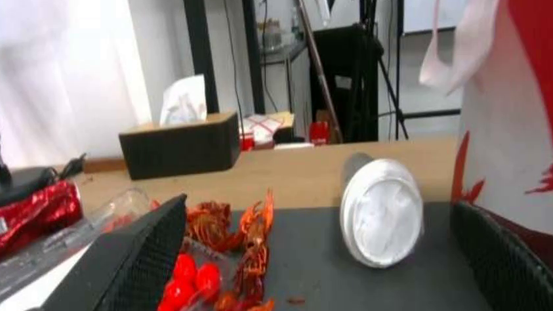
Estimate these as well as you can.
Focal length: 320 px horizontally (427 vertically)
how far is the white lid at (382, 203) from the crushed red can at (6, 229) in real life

0.53 m

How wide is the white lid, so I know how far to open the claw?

0.08 m

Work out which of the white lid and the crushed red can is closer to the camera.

the white lid

